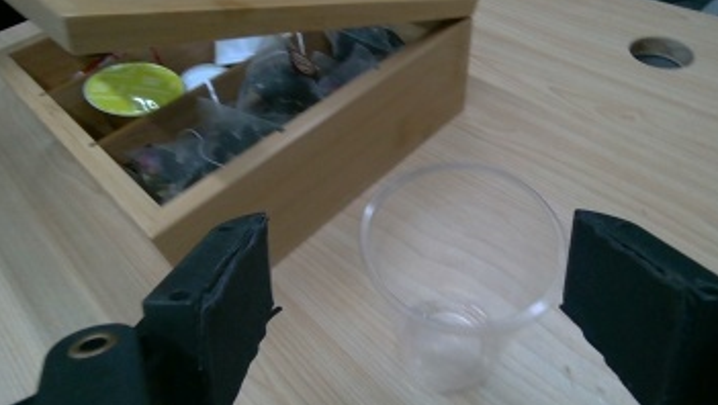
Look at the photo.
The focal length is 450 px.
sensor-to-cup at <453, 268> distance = 22.3 centimetres
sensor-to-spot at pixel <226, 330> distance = 7.3 centimetres
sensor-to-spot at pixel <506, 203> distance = 17.0 centimetres
